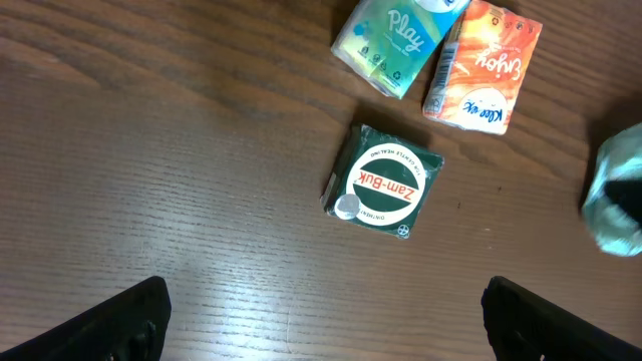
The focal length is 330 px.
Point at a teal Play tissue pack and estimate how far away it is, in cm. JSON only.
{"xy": [395, 29], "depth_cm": 18.1}
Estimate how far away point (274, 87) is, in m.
0.20
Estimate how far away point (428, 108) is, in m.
0.22
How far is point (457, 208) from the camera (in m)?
0.26
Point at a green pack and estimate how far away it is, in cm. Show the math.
Position in the image: (386, 169)
Opposite edges: (335, 163), (423, 201)
Size in the image = sqrt((423 - 335)^2 + (201 - 163)^2) = 96 px
Actual size ≈ 6.4 cm
Distance from the camera = focal length * actual size / size in the image = 330 * 6.4 / 96 = 22.0 cm
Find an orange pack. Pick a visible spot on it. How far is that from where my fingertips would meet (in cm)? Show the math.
Where the fingertips would meet: at (320, 296), depth ≈ 9.5 cm
Orange pack: at (492, 41), depth ≈ 20.0 cm
Ahead = object depth - fingertip depth = 20.0 - 9.5 = 10.5 cm
Right of the fingertips ≈ 10.5 cm
Down from the fingertips ≈ -12.0 cm
Total distance = sqrt(ahead^2 + right^2 + down^2) = sqrt(10.5^2 + 10.5^2 + (-12.0)^2) = 19.1 cm
